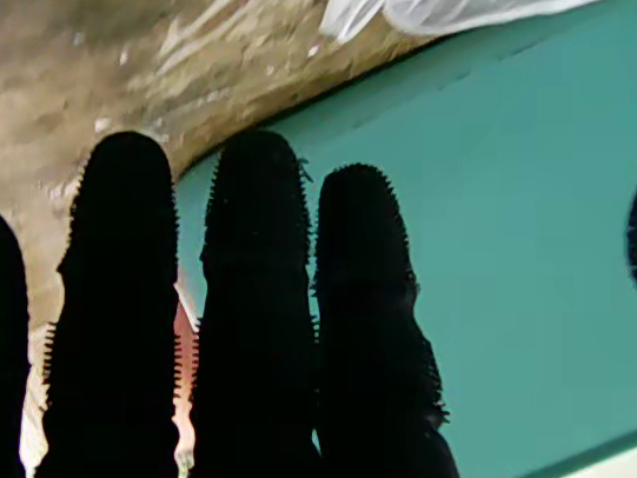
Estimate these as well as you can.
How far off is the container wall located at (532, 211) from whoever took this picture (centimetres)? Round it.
approx. 23 centimetres
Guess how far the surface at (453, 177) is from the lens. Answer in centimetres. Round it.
approx. 23 centimetres
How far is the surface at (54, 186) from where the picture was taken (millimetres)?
approx. 205 millimetres
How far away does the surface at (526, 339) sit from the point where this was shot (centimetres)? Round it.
approx. 22 centimetres
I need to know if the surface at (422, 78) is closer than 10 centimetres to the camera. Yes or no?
no
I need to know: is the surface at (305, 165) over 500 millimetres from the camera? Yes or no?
no
